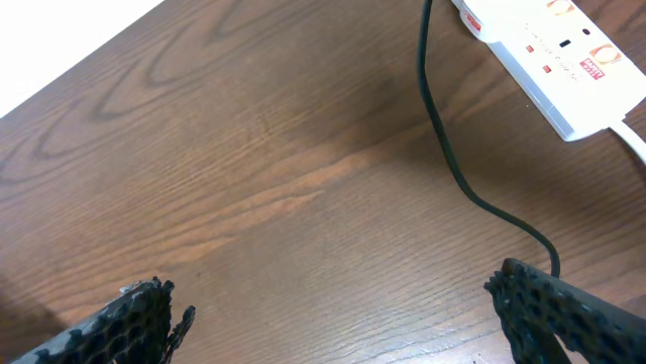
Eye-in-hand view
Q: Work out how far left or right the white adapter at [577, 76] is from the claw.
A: From here, 0.197 meters right.
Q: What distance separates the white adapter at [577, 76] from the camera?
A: That's 0.249 meters.
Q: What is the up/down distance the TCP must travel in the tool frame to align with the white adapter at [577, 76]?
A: Jog 0.040 meters up.
